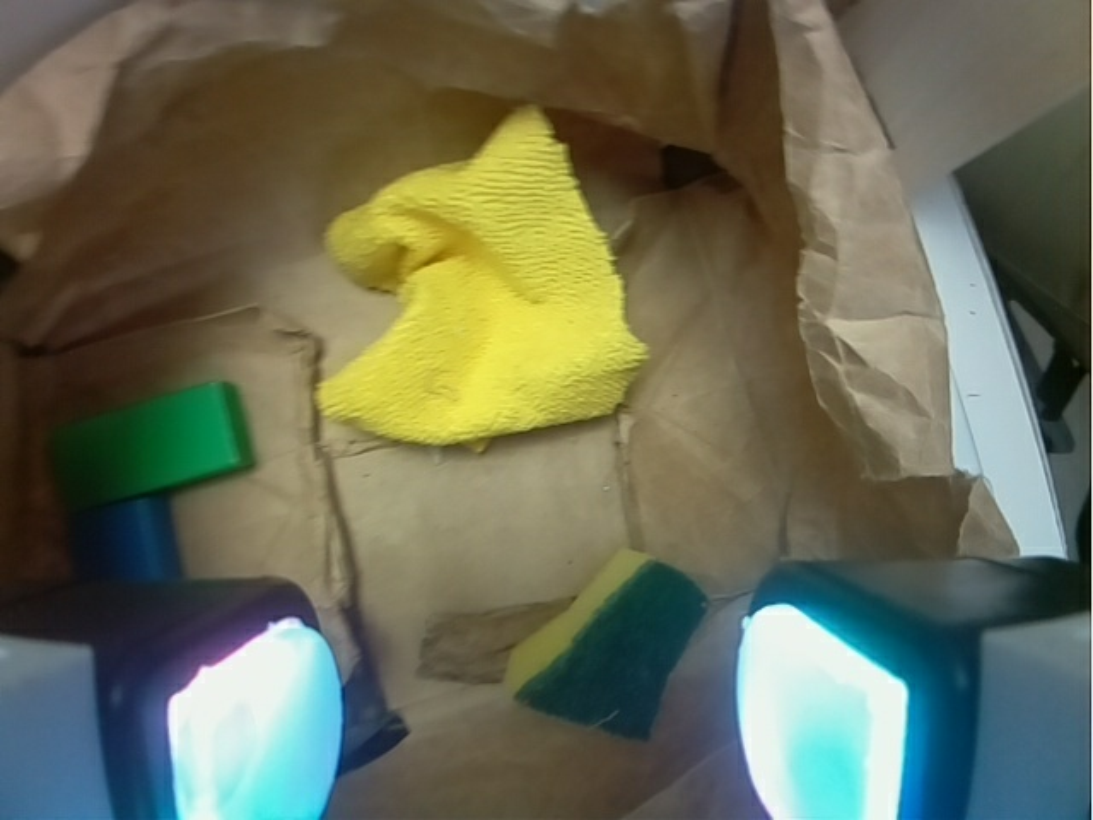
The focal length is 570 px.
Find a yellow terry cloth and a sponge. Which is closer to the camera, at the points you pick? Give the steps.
Yellow terry cloth: at (509, 340), depth ≈ 18.5 cm
Sponge: at (598, 667), depth ≈ 16.2 cm
Depths: 16.2 < 18.5
Closer to the camera: sponge
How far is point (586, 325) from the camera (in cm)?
17.2
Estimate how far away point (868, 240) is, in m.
0.106
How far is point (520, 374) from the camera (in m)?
0.176
